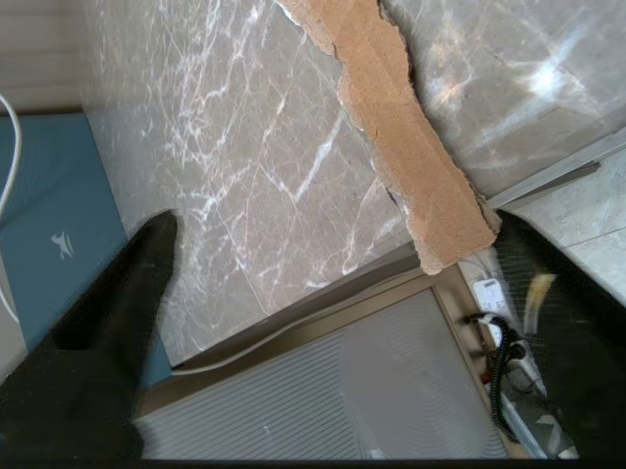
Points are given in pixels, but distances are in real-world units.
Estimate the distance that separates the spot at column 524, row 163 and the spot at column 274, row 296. 6.4 inches
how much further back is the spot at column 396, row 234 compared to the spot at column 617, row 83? 2.4 inches
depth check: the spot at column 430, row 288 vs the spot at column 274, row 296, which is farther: the spot at column 430, row 288
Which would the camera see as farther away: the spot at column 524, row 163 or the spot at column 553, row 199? the spot at column 553, row 199
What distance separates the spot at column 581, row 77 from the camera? 3.4 inches
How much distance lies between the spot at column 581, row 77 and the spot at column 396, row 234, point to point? 2.7 inches
